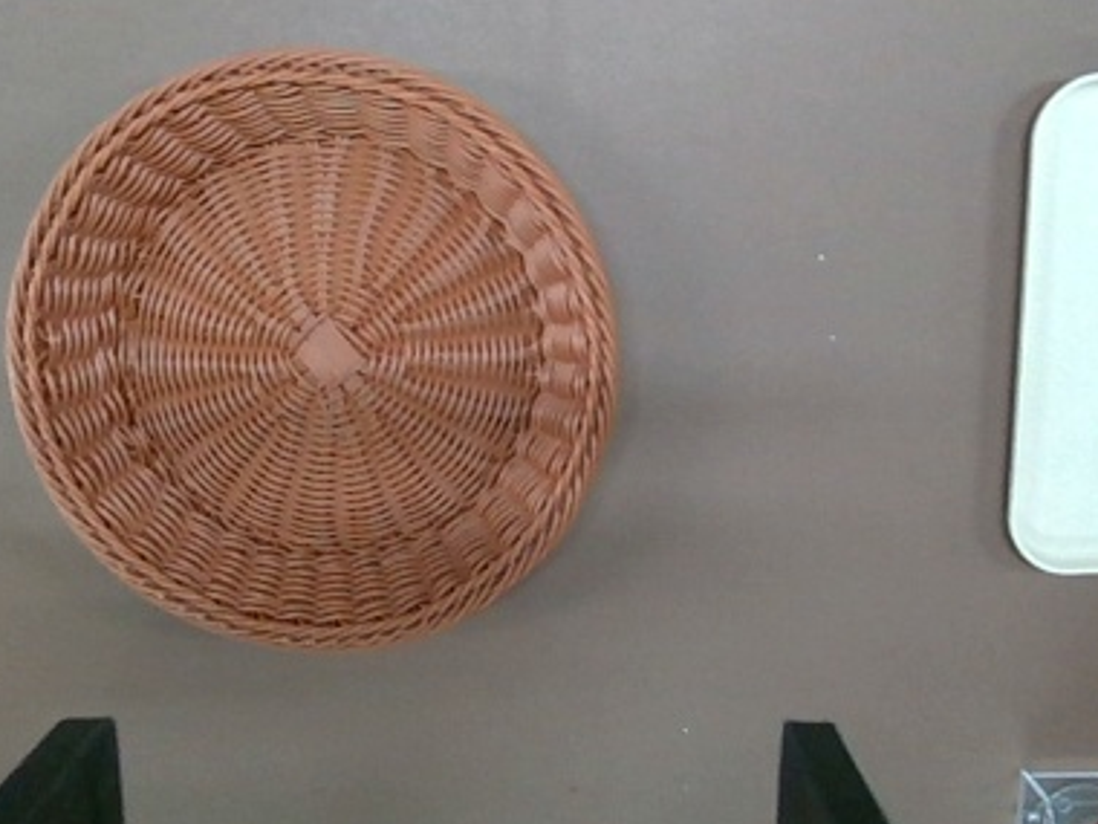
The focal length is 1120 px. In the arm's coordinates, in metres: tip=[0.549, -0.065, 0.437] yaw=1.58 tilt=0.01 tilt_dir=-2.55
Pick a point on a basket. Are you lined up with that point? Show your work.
Basket: pixel (316, 351)
Where the gripper would land: (517, 350)
Offset right in the picture ≈ -0.104 m
Offset up in the picture ≈ 0.001 m
Picture right, in the arm's axes = (cos(yaw), sin(yaw)) = (cos(1.58), sin(1.58)) = (-0.009, 1.000)
Picture up, in the arm's axes = (-sin(yaw), cos(yaw)) = (-1.000, -0.009)
Move = offset right × picture right + offset up × picture up = -0.104 × (-0.009, 1.000) + 0.001 × (-1.000, -0.009) = (0.000, -0.104) m
Goal = tip + move = (0.549, -0.065) + (0.000, -0.104) = (0.549, -0.169) m
Length of the move = √(0.000² + (-0.104)²) = 0.104 m
Lined up (within 0.02 m)? 0.104 ≥ 0.02, so no
